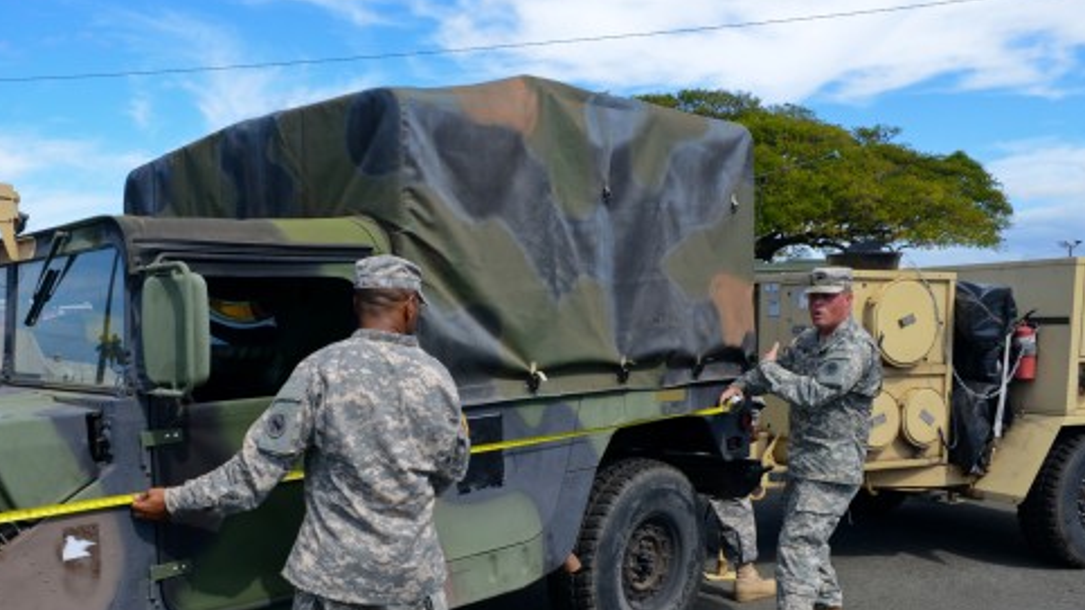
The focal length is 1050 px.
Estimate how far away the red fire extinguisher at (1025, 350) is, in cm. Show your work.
Edges: (1026, 319), (1024, 382)
Actual span ≈ 38.0 cm
Span in the image = √((1026 − 1024)² + (382 − 319)²) = 63 px
Distance from the camera = focal length × actual span / span in the image = 1050 × 38.0 / 63 = 633.3 cm
